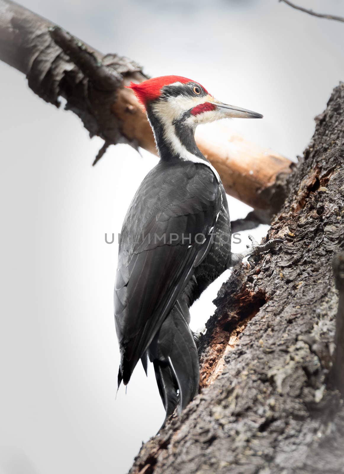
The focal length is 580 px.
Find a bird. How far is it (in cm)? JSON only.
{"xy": [173, 241], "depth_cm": 63.0}
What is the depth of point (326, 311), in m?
0.479
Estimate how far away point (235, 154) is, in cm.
85.3
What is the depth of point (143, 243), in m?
0.637
